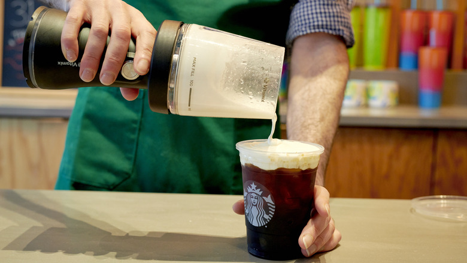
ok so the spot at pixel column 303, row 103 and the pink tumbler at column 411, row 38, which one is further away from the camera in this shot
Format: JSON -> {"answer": "pink tumbler at column 411, row 38"}
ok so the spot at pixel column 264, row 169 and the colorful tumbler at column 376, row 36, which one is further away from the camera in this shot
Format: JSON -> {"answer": "colorful tumbler at column 376, row 36"}
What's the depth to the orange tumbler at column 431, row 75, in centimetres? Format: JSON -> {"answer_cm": 182.4}
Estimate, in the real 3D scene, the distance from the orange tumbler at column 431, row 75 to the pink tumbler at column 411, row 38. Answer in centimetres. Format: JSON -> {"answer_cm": 11.8}
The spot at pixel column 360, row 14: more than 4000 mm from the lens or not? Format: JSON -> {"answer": false}
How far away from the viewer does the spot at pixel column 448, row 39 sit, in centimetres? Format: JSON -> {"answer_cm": 188.6}
